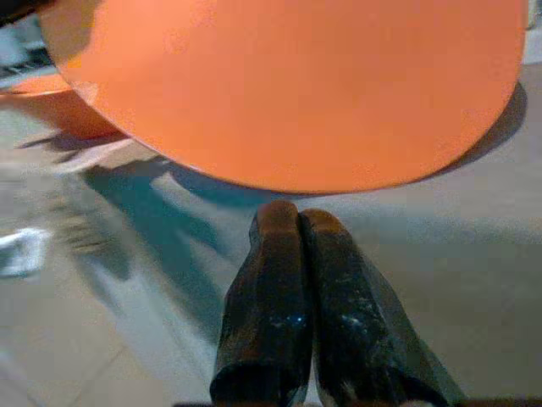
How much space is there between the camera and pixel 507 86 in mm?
158

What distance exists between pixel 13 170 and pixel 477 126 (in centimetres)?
36.2

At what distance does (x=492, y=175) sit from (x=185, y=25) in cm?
15.3

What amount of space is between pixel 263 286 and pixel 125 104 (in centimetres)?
13.2

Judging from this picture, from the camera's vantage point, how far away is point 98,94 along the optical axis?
0.159 metres

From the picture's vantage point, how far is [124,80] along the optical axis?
16.1 cm

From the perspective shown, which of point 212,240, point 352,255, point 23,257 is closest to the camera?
point 352,255

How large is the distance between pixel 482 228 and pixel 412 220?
0.023m

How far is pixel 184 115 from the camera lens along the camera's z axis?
0.525 feet

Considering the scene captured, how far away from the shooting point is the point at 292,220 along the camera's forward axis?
8.4cm

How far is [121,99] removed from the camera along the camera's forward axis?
0.159 meters

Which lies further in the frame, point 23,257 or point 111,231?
point 23,257

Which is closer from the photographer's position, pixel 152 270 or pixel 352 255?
pixel 352 255

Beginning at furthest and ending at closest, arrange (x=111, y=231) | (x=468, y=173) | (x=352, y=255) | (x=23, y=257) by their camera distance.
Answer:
(x=23, y=257) > (x=111, y=231) > (x=468, y=173) > (x=352, y=255)

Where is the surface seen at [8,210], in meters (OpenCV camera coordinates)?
(-0.270, 0.012, 0.349)

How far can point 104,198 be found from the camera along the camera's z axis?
256 millimetres

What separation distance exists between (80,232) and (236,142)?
0.736ft

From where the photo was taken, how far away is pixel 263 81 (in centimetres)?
15.9

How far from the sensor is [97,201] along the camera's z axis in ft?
0.863

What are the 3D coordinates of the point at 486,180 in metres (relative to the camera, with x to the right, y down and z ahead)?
(0.087, -0.008, 0.138)

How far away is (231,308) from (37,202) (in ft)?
1.034

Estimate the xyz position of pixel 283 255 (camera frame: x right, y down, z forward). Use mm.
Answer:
(2, 11, 67)

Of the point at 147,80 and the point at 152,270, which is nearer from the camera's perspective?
the point at 147,80
